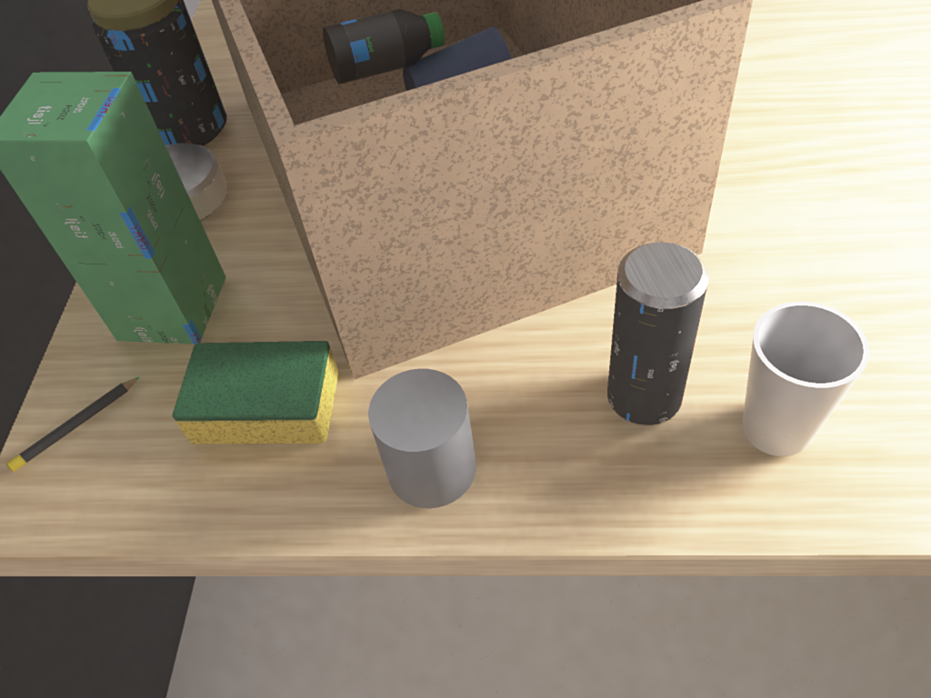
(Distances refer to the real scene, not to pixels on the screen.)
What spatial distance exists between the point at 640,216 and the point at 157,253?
13.86 inches

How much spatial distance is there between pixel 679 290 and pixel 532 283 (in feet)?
0.532

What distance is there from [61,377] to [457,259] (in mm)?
335

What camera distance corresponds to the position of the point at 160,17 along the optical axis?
0.713 meters

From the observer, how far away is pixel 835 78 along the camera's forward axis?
79.6 cm

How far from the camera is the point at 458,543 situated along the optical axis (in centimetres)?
53.2

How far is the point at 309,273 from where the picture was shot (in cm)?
69.5

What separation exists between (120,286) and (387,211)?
232 millimetres

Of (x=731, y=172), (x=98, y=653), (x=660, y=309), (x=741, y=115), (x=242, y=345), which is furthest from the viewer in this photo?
(x=98, y=653)

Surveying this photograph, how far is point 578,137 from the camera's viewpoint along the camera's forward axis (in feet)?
1.729

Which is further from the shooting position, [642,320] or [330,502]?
[330,502]

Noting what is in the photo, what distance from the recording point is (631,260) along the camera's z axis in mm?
490

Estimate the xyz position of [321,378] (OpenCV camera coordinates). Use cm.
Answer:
(-10.2, 2.1, 57.8)

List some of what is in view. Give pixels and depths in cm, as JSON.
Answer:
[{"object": "sponge", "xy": [257, 393], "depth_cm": 57.4}, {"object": "cylinder", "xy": [424, 437], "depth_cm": 49.7}]

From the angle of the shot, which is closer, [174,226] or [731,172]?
[174,226]

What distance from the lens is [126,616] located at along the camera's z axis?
1269 mm

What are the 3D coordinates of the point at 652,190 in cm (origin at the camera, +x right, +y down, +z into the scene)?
(13.5, -11.5, 59.1)

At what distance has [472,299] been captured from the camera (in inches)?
23.79
